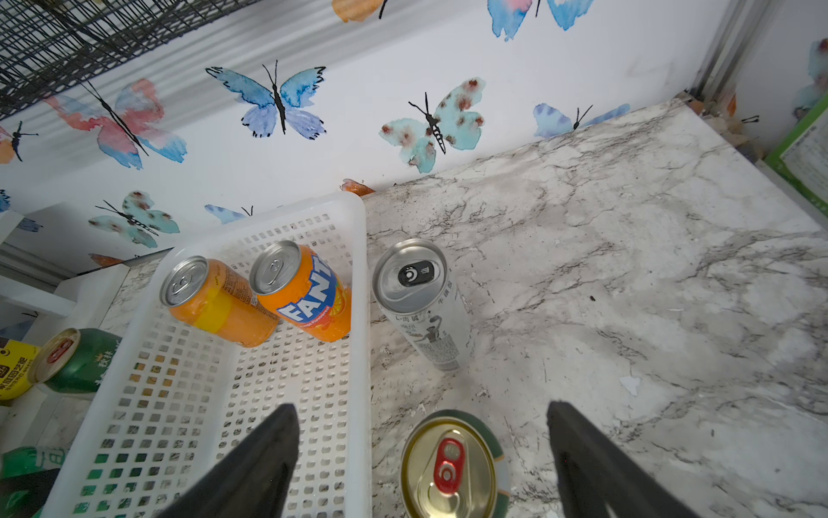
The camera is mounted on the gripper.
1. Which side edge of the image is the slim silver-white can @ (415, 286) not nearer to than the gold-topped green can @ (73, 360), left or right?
left
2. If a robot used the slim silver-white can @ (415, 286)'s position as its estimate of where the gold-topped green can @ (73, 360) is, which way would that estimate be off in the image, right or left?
right
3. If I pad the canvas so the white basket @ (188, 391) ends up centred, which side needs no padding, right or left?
right
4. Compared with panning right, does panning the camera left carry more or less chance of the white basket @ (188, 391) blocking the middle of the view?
more
